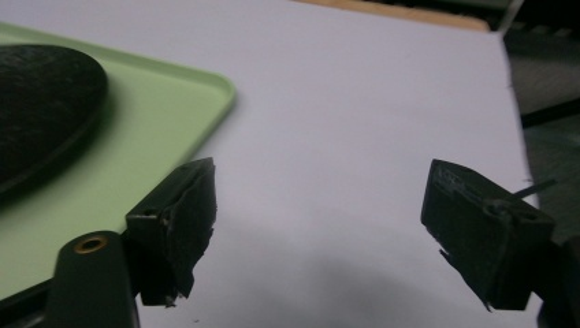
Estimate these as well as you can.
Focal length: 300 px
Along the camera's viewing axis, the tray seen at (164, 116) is 0.25 m out.
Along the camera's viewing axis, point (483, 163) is 0.23 m out.
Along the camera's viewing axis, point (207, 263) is 0.17 m out.
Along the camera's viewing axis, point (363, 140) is 0.25 m out.
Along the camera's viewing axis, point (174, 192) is 0.07 m out.
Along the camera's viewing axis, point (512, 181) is 0.22 m out.
